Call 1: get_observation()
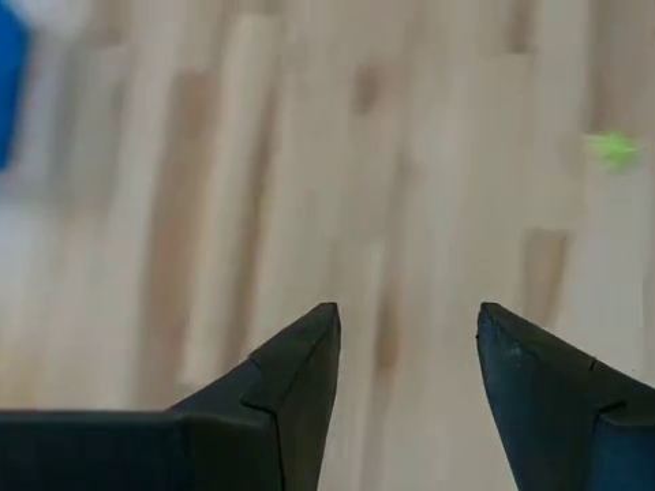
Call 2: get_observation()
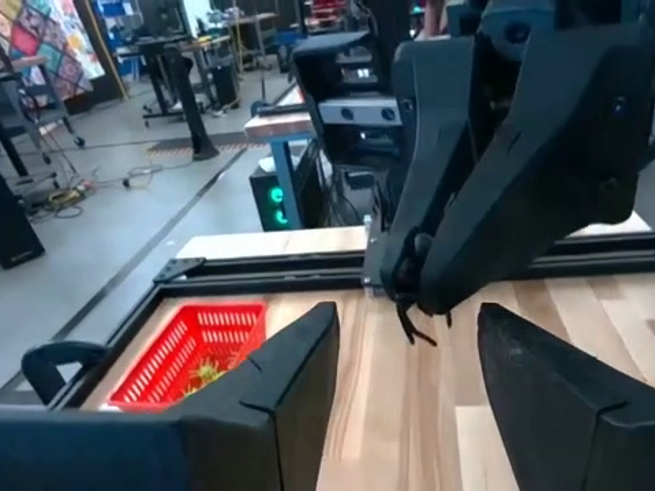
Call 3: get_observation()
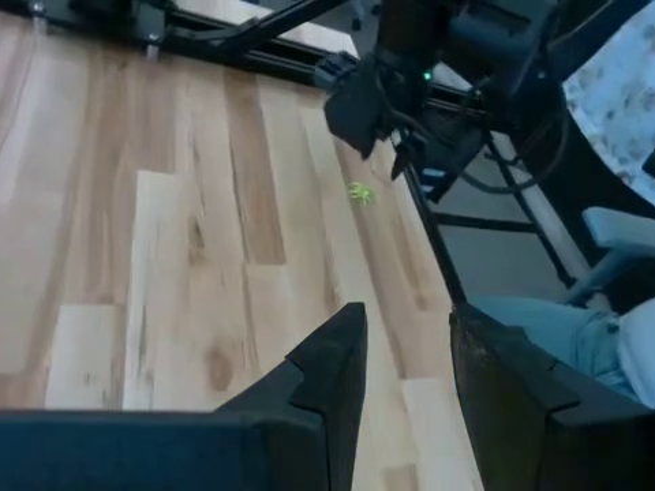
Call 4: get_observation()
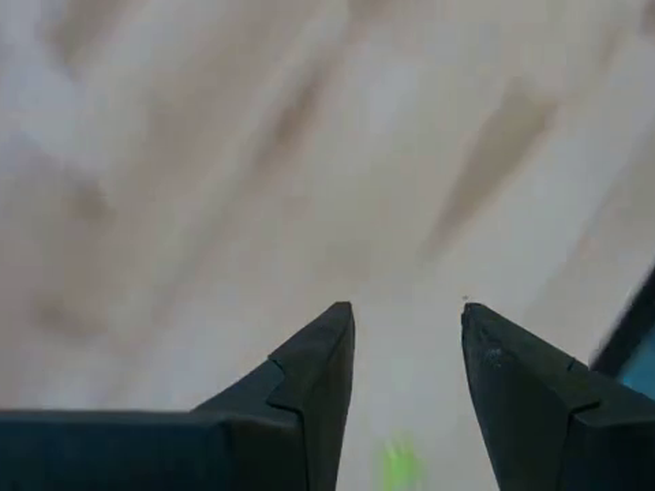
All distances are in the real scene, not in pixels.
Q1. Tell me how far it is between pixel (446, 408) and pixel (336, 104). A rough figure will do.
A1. 18 cm.

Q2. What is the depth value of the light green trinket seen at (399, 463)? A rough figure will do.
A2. 25 cm.

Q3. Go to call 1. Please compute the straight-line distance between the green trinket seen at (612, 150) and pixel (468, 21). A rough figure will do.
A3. 14 cm.

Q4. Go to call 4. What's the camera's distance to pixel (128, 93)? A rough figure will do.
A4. 23 cm.

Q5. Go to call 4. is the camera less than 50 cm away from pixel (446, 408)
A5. Yes.

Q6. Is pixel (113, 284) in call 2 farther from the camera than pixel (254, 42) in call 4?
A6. Yes.

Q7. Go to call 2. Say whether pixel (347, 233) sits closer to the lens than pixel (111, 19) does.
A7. Yes.

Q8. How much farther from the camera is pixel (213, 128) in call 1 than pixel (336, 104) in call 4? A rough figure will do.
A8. 11 cm.

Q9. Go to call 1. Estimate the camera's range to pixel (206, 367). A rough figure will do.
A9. 32 cm.

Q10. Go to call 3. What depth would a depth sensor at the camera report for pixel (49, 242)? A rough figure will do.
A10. 37 cm.

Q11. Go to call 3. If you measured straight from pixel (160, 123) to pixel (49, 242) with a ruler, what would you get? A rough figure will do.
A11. 18 cm.

